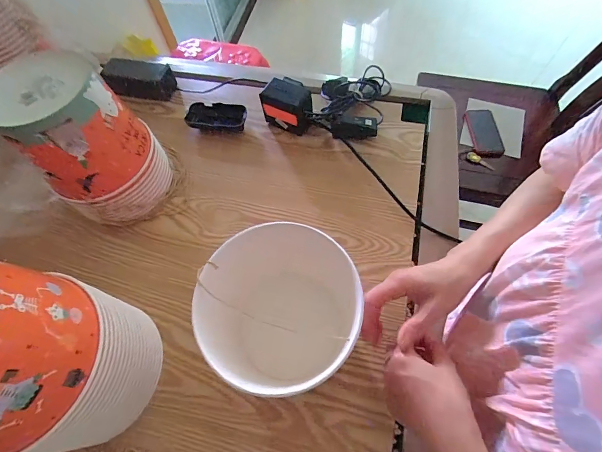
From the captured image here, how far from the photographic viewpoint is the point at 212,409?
0.403 metres

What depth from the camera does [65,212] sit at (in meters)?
0.518

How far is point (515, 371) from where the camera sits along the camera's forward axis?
306 mm

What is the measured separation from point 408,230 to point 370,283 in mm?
99

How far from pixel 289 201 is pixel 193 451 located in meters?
0.343

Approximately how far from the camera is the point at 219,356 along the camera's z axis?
1.016 ft

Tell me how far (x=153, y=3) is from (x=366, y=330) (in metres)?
1.400

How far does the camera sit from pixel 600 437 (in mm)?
226

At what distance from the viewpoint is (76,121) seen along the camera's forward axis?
1.254 ft

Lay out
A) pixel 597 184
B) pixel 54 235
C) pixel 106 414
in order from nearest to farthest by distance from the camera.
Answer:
pixel 597 184
pixel 106 414
pixel 54 235

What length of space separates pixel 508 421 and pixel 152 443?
0.371 metres

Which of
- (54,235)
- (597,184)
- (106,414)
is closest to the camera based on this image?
(597,184)

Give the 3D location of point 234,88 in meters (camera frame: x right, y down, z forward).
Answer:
(-0.131, -0.270, 0.637)

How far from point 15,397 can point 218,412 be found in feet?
0.712

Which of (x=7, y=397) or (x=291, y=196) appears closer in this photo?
(x=7, y=397)

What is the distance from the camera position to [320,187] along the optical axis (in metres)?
0.537

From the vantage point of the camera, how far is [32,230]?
49.7 centimetres

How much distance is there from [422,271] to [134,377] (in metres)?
0.356

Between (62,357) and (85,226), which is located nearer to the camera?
(62,357)

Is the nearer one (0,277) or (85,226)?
(0,277)

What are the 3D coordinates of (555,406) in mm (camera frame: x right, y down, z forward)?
(192, 135, 258)

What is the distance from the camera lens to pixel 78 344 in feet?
0.950

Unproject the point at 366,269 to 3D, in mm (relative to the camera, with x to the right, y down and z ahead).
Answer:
(93, 60, 470)
